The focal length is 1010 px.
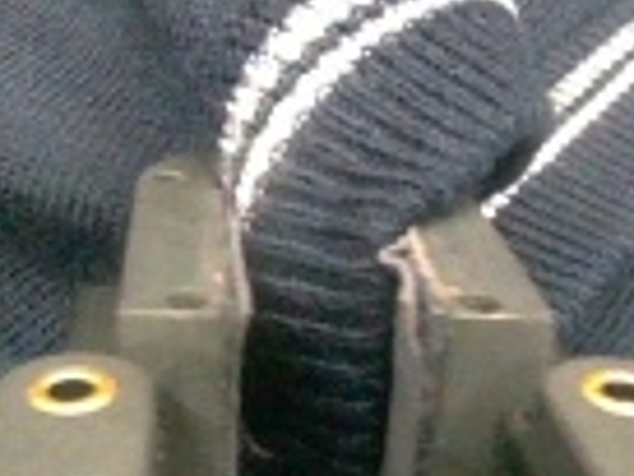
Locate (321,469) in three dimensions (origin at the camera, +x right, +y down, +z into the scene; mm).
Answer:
(0, 22, 98)

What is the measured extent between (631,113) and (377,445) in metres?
0.058

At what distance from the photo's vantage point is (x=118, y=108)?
123 millimetres

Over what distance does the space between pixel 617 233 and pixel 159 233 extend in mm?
50

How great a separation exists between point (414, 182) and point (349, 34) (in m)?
0.016

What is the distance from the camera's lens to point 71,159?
11.5cm

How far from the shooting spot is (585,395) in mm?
73

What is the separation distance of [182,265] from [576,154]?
5.6cm

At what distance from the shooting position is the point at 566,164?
0.119 m

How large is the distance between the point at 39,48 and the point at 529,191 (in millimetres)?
66

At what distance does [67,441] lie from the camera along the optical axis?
0.066 meters

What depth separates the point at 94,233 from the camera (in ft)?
0.361

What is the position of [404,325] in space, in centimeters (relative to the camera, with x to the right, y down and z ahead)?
(0.7, 0.8, 8.8)

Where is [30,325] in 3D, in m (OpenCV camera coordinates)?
(-0.031, 0.010, 0.107)

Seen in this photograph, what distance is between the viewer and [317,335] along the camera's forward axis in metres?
0.095

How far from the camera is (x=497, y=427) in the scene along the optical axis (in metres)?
0.081

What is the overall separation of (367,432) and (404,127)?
2.9 centimetres

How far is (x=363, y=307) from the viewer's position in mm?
93
